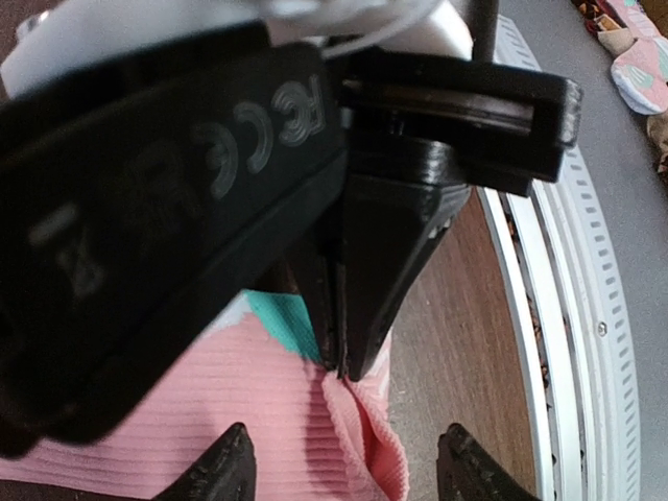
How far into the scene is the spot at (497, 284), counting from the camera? 0.176m
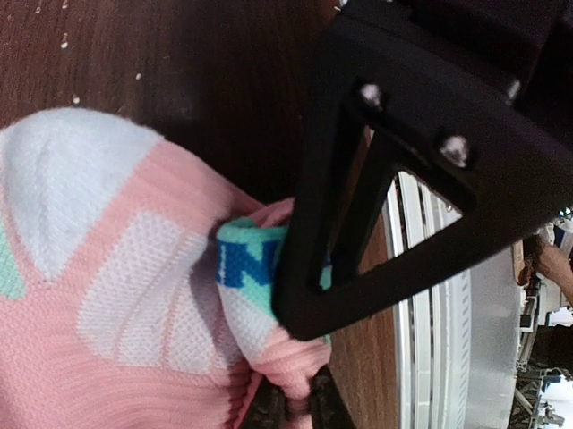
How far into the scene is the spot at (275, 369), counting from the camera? 0.075m
